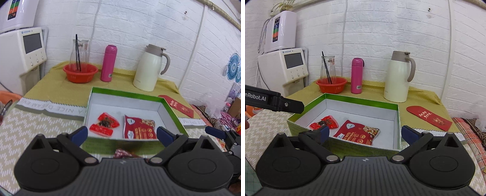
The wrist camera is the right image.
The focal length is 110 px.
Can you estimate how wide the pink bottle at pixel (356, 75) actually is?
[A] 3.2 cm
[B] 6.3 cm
B
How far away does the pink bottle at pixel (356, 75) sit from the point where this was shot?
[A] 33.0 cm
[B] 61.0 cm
B
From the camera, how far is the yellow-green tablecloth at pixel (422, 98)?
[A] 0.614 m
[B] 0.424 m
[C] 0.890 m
A
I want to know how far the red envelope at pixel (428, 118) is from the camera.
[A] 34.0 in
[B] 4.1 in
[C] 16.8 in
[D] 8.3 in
C
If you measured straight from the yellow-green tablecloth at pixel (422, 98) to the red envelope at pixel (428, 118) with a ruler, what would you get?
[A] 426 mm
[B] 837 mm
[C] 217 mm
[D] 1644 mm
C
